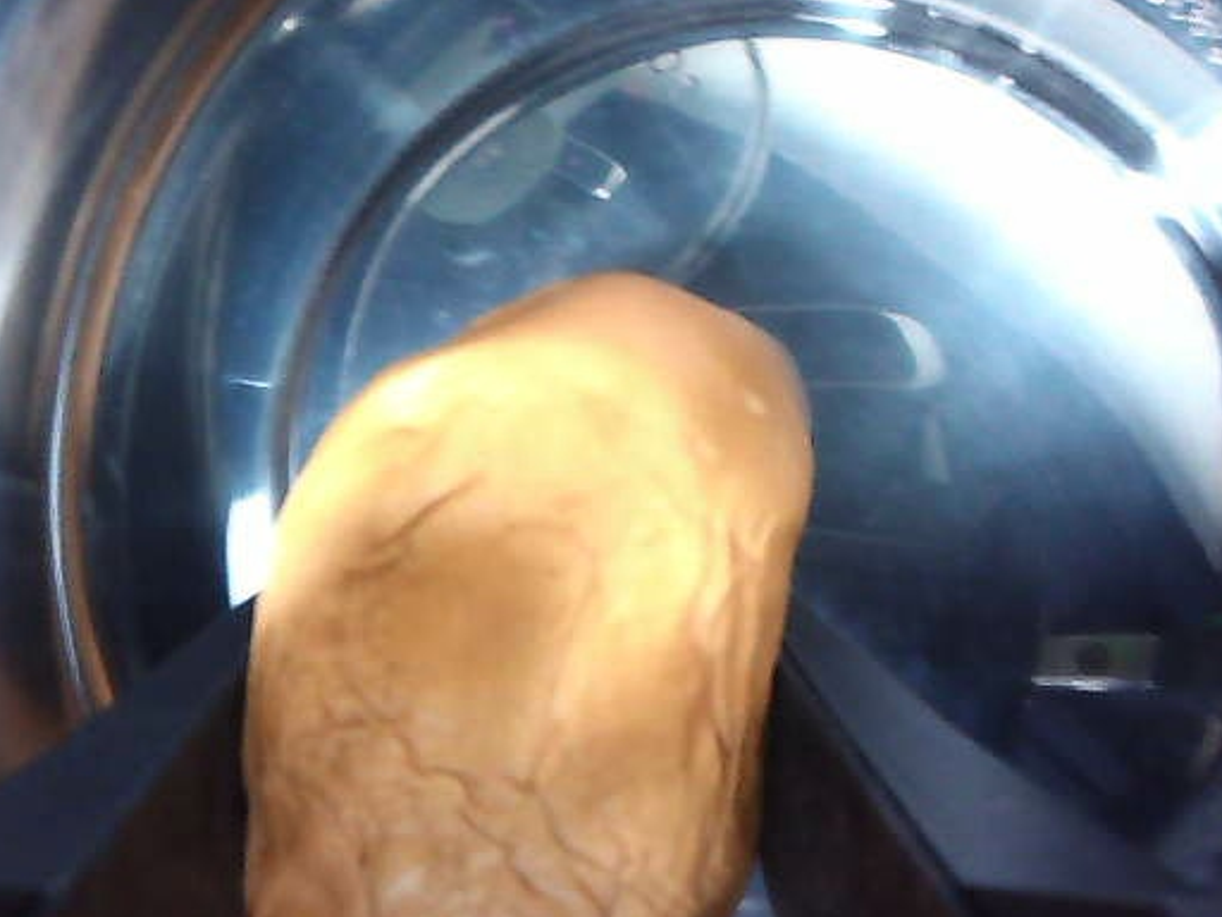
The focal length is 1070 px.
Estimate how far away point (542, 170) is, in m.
0.169
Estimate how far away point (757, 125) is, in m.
0.163
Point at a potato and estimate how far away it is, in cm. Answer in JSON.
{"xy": [526, 571], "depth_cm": 9.1}
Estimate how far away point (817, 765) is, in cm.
8.4
